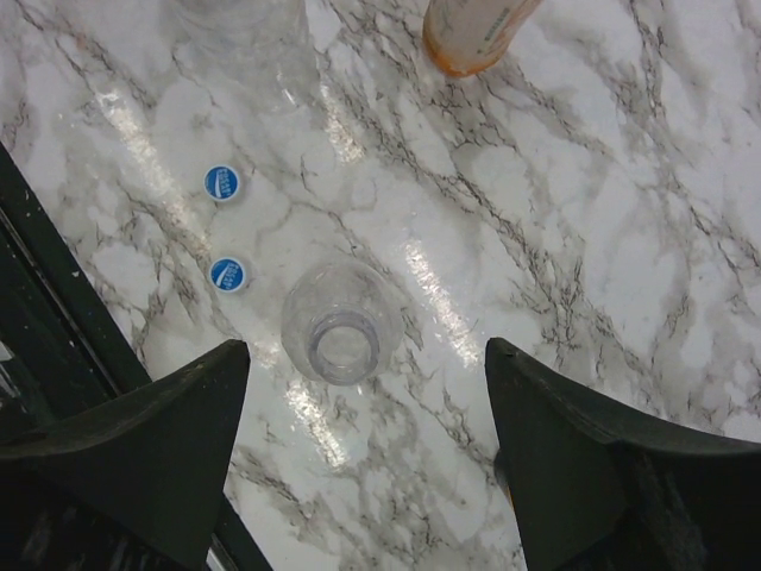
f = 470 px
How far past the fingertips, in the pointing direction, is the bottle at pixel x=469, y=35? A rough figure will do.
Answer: The along-axis distance from the fingertips to the bottle at pixel x=469, y=35 works out to 9 in.
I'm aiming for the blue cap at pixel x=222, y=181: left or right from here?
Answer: Measured against the claw, the blue cap at pixel x=222, y=181 lies left.
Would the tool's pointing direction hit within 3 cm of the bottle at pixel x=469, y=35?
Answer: Nope.
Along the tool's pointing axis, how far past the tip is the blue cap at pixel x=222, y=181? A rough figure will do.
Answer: Measured along the approach axis, the fingertips are short of the blue cap at pixel x=222, y=181 by 8 in.
